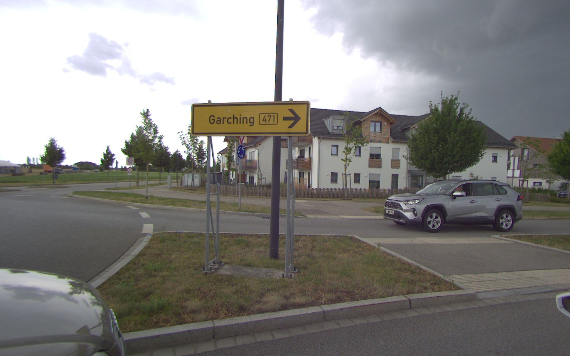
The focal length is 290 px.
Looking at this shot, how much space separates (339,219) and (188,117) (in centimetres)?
796

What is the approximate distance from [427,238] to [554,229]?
599cm

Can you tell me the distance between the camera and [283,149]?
4396 cm

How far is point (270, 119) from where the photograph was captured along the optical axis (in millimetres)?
4028

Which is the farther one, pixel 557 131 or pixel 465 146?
pixel 557 131

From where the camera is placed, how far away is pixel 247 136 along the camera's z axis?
422 cm

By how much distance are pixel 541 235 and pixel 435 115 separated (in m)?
11.5

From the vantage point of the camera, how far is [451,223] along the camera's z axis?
34.9 feet

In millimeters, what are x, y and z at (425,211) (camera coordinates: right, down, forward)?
(4269, 946, 9008)

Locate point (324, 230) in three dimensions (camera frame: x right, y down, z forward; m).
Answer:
(1.04, 1.37, 8.24)

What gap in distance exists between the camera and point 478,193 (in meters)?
9.44

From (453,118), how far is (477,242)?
506 inches

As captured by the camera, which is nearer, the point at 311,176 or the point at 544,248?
the point at 544,248

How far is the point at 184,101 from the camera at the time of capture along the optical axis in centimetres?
412

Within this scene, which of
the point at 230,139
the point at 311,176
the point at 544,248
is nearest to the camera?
the point at 230,139

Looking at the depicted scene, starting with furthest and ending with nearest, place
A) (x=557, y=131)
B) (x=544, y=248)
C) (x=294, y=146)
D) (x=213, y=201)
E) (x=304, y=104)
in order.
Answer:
1. (x=294, y=146)
2. (x=557, y=131)
3. (x=213, y=201)
4. (x=544, y=248)
5. (x=304, y=104)

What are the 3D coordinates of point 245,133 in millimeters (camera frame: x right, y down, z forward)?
(-585, -628, 4110)

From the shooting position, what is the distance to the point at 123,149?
33.7 meters

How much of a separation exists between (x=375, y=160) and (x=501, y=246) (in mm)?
27058

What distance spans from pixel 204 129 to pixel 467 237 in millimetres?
7188

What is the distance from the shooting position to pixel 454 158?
1752 centimetres

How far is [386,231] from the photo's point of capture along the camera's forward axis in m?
8.49

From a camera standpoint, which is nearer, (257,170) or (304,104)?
(304,104)
